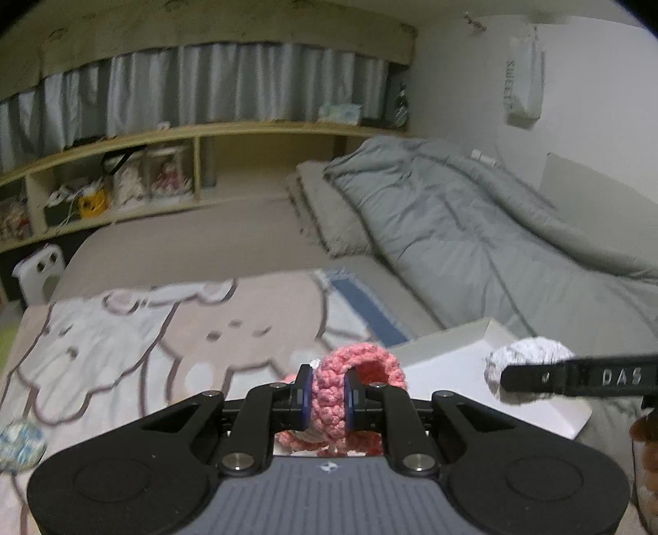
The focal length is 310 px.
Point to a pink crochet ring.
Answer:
[329, 396]

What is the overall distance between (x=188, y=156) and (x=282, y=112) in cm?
48.5

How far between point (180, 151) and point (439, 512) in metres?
1.182

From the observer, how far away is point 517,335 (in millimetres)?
481

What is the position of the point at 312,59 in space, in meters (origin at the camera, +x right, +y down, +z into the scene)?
(-0.073, -1.094, 1.075)

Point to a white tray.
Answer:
(461, 354)

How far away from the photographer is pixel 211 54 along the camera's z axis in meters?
0.912

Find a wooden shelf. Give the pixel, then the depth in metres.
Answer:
(173, 140), 0.896 metres

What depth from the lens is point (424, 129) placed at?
1272 millimetres

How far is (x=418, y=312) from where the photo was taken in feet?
2.111

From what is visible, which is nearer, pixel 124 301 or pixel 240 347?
pixel 240 347

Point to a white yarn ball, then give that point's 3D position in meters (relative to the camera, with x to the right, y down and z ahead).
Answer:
[531,354], at (0.134, 0.035, 0.169)

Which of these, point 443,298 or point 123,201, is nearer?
point 443,298

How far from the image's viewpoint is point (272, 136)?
3.912ft

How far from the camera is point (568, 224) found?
2.441 feet

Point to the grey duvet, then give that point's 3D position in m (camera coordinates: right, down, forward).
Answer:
(473,231), at (0.356, -0.173, 0.685)

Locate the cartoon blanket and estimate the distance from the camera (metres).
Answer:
[123, 354], 0.428 metres

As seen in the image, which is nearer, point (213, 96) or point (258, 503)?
point (258, 503)

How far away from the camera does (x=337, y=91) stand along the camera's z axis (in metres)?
1.200

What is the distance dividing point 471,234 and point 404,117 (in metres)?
0.918

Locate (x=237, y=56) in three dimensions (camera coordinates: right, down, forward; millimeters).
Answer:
(-395, -1050, 968)

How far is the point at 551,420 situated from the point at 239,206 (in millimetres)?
1078

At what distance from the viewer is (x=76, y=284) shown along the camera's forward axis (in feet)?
1.882
